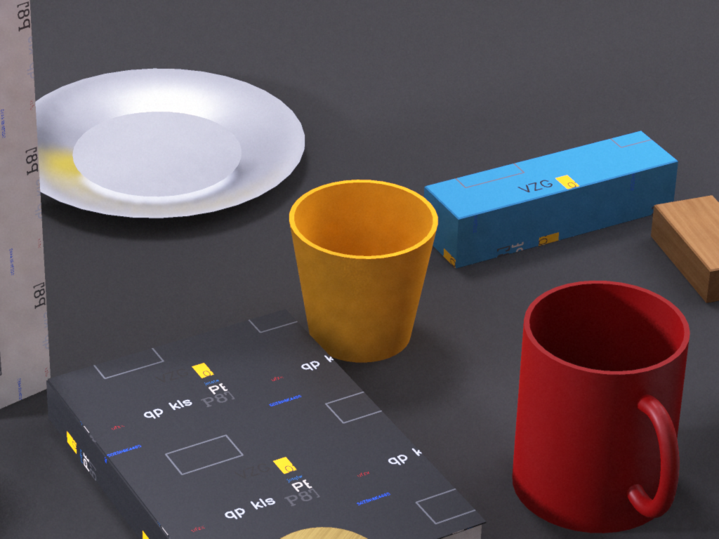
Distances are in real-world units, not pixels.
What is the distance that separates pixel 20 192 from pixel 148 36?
48.3 cm

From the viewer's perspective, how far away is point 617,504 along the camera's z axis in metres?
1.352

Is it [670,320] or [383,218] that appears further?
[383,218]

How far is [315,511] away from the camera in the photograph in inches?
52.21

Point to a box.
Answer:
(550, 198)

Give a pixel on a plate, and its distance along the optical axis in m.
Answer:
(163, 142), 1.702 m

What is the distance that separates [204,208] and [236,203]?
2.2cm

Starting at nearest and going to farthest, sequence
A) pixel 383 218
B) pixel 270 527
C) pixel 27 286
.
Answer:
pixel 270 527 → pixel 27 286 → pixel 383 218

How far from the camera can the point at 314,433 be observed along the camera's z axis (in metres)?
1.385

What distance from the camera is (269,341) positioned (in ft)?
4.791

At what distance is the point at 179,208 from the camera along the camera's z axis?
1.613m

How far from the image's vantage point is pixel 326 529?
116.7 cm

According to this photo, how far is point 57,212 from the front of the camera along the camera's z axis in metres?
1.630

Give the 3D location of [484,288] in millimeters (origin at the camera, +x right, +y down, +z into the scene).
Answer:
(80, 12, 1565)

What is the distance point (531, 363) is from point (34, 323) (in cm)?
30.2

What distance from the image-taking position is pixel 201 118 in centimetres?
173.2

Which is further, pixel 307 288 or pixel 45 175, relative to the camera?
pixel 45 175

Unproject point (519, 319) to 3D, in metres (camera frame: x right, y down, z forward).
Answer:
(0.101, 0.032, 1.537)

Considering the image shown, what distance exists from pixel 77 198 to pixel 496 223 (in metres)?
0.279
